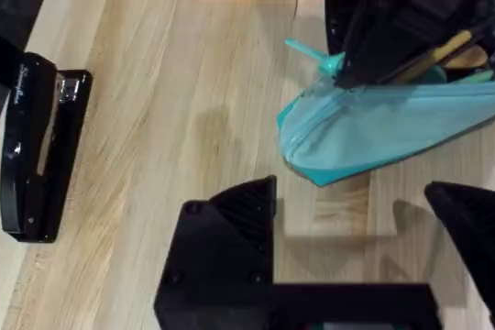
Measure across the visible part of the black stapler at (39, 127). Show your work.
True span ≈ 17.4 cm
Edges: (39, 56), (39, 241)
Span in the image = 241 − 56 = 185 px
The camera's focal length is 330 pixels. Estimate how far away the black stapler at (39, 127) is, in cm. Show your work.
Distance from the camera = focal length × true span / span in the image = 330 × 17.4 / 185 = 31.0 cm
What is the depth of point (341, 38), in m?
0.194
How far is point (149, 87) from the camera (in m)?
0.357
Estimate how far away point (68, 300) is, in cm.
30.8
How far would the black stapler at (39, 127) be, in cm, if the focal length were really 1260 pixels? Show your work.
Distance from the camera = focal length × true span / span in the image = 1260 × 17.4 / 185 = 118.5 cm
